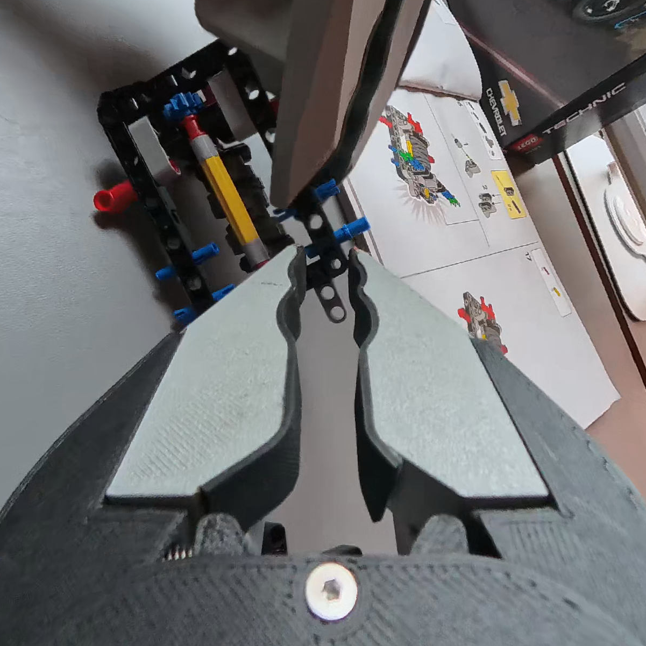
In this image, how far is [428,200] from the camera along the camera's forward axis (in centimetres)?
26.5

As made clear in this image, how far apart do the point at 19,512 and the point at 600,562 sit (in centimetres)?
7.9

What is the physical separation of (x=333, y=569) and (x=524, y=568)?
25mm

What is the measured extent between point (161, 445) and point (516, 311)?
0.886 ft

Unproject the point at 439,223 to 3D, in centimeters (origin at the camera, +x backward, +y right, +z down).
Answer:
(-26.6, 7.3, -6.4)

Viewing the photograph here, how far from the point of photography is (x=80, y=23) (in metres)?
0.171

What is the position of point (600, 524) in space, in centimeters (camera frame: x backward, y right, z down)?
(-6.3, 3.9, 2.8)

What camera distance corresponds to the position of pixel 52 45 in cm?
16.3

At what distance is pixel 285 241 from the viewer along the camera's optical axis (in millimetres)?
149

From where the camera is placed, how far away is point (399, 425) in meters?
0.076

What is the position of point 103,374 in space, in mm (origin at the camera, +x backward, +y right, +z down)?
(-145, -72, 16)

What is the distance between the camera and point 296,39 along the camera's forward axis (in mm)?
114

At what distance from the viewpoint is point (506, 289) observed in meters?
0.291

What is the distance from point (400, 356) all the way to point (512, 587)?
0.045 m

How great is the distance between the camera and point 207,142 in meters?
0.141

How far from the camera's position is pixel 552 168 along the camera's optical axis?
0.410 metres
